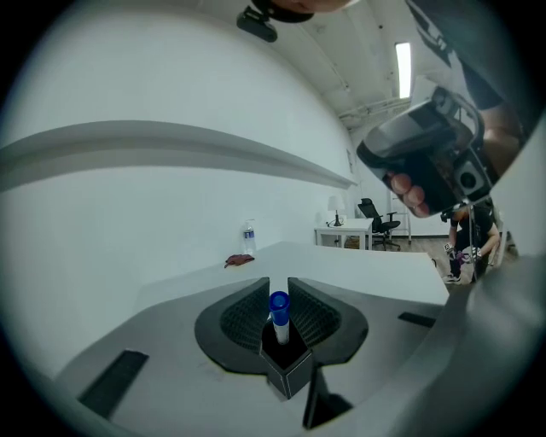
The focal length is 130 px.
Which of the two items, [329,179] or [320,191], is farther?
[329,179]

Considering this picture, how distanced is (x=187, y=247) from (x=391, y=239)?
2848mm

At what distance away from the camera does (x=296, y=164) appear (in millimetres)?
1015

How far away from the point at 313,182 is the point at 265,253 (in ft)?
2.937

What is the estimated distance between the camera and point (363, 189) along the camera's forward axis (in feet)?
7.882

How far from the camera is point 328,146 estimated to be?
4.382 ft

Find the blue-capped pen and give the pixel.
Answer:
[279,305]

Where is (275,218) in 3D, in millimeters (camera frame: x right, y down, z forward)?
(11, 11, 887)

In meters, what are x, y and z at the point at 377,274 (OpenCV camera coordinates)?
(0.340, 0.192, 0.338)

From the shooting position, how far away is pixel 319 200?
133.7cm

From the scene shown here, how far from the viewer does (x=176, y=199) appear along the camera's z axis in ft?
1.557

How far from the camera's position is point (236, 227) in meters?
0.686

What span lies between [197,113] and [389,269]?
945 mm

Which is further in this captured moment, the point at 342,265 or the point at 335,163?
the point at 335,163

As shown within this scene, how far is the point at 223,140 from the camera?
0.553m

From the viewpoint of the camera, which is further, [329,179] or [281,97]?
[329,179]

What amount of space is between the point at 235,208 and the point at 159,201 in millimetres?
362

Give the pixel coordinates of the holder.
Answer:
(287,365)

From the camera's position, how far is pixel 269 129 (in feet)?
2.267
